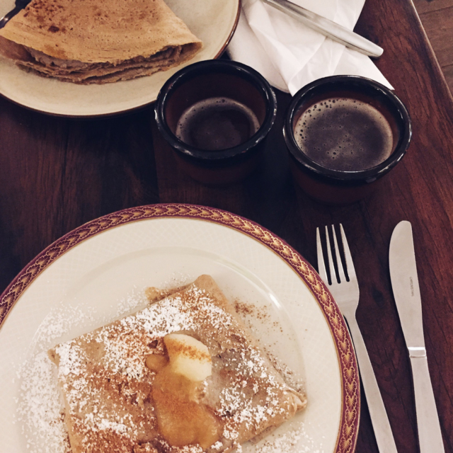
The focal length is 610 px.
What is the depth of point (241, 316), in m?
0.45
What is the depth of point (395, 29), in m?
0.55
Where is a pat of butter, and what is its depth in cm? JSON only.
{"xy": [188, 357], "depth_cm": 42.7}
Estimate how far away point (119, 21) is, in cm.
51.7
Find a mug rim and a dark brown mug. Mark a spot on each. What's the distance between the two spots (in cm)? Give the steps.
Mug rim: pixel (348, 174), depth: about 41.7 cm
Dark brown mug: pixel (344, 178), depth: about 41.8 cm
Offset in the image plane: about 0.4 cm
Depth offset = 41.8 - 41.7 = 0.1 cm
Total distance = sqrt(offset in the image plane^2 + depth offset^2) = sqrt(0.4^2 + 0.1^2) = 0.4 cm
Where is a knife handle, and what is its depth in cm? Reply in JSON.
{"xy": [425, 408], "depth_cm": 42.6}
